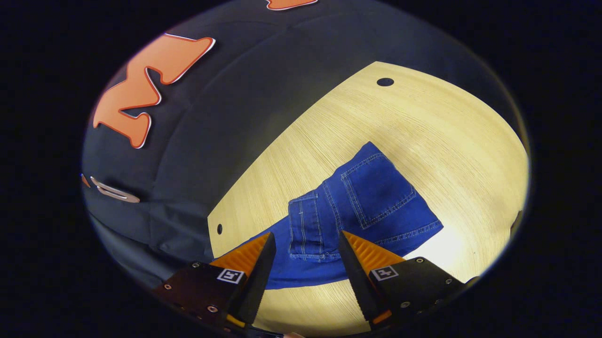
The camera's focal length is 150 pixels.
Prompt: How much further from the camera does the surface at (336,165) appear to be than the wooden table @ (423,141)? No need to be exact.
Response: roughly 11 centimeters

Prompt: Please tell me the depth of the jeans @ (371,197) as seen from the camera. No need to be exact.
Response: roughly 21 centimeters

Prompt: What depth does the camera see the surface at (311,129) at? No need to be exact.
Response: roughly 43 centimeters

Prompt: Which is closer: the surface at (295,77), the surface at (415,234)?
Response: the surface at (415,234)

Prompt: depth of the surface at (402,111)
No need to be exact.
Response: roughly 26 centimeters

